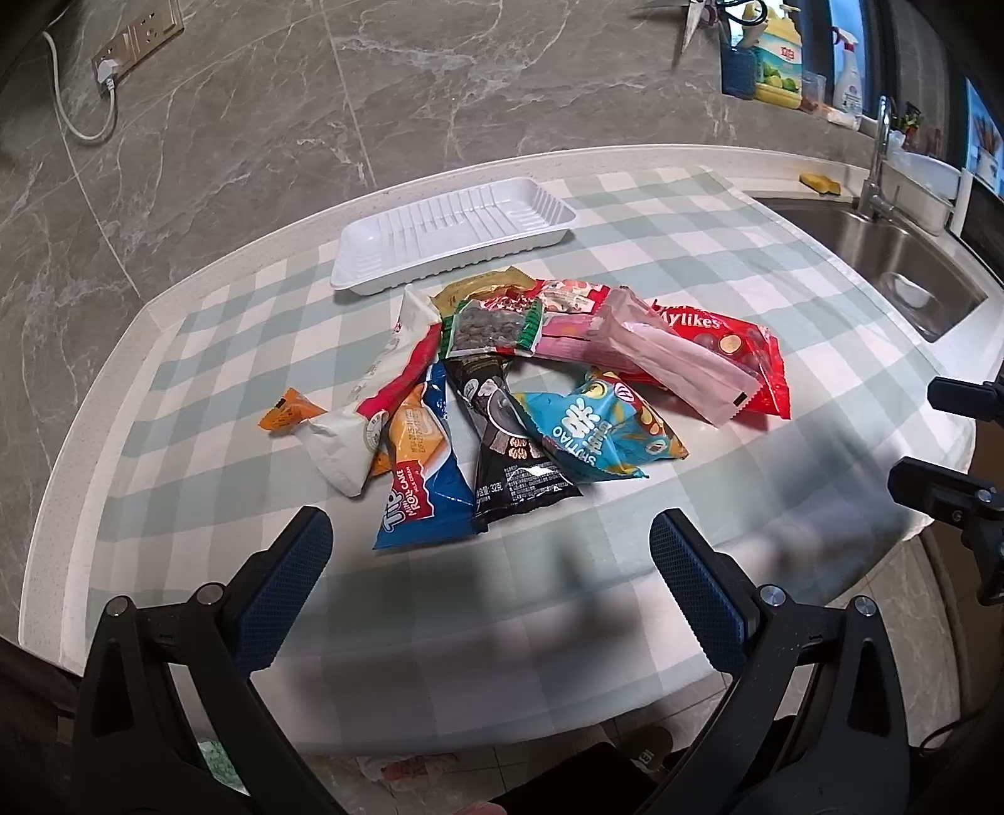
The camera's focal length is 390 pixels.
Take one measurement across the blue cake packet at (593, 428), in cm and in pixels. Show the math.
Actual size ~ 5.1 cm
Endpoints: (557, 462), (635, 392)
Apparent size = sqrt((635 - 557)**2 + (462 - 392)**2) = 105 px
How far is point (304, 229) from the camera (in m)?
0.484
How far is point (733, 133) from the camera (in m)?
0.486
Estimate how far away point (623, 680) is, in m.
0.141
